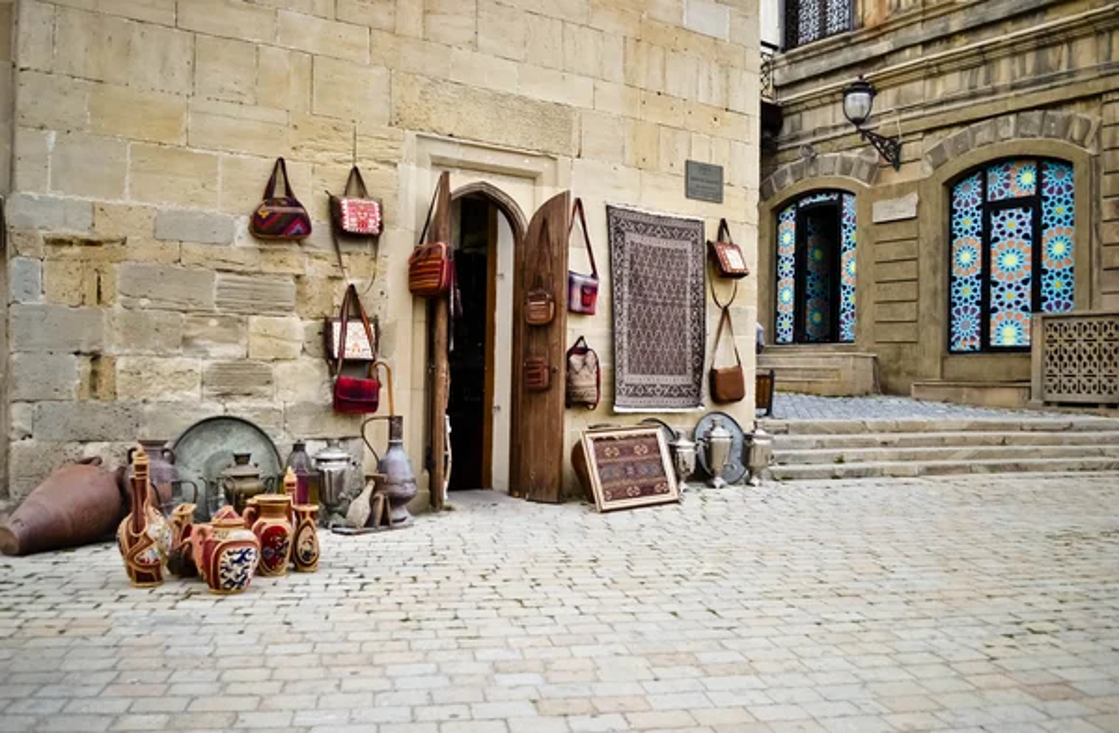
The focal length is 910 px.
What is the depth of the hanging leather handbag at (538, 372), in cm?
681.6
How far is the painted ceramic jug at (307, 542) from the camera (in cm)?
445.3
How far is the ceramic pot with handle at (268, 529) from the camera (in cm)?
430.9
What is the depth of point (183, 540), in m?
4.23
